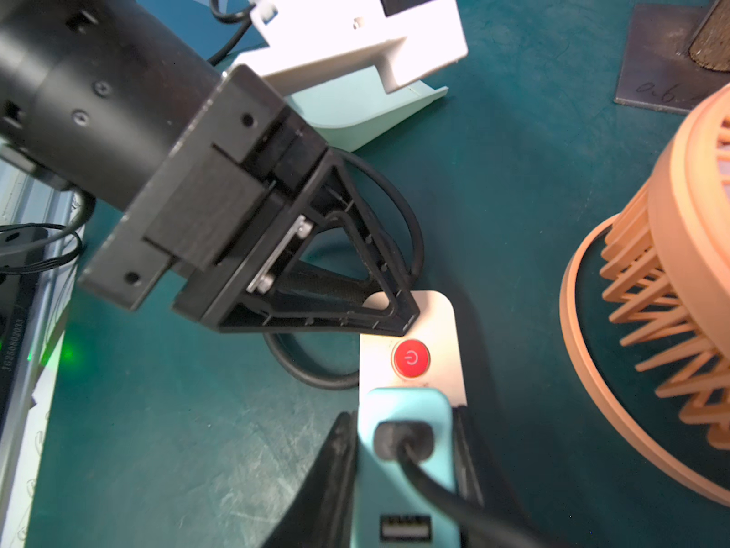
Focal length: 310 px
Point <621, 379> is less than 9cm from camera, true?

No

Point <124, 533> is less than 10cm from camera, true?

No

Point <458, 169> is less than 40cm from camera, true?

Yes

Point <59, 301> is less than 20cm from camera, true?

No

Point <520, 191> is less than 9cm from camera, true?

No

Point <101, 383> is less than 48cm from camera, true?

Yes

